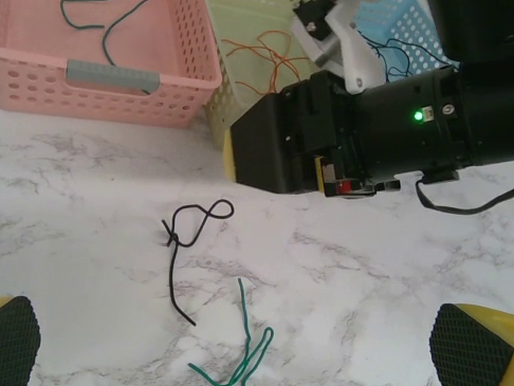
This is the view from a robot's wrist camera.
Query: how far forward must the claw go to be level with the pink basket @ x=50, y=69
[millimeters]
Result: 280
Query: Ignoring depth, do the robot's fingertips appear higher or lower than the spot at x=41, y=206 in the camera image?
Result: lower
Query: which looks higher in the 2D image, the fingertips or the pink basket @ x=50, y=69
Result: the pink basket @ x=50, y=69
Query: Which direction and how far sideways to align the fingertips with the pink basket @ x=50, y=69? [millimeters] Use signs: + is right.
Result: -158
